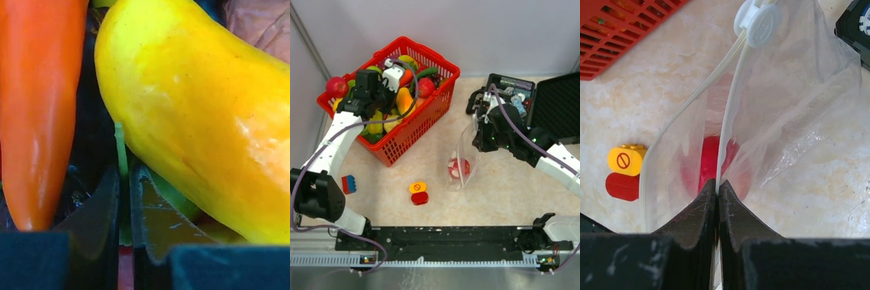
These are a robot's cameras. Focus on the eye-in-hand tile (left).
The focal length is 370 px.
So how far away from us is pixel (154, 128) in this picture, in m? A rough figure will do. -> 0.12
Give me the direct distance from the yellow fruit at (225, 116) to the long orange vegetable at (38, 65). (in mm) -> 65
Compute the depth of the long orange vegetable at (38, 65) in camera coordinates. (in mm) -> 124
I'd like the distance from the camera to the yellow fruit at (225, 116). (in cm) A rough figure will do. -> 12
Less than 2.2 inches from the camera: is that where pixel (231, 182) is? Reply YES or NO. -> NO
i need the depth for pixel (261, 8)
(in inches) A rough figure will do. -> 6
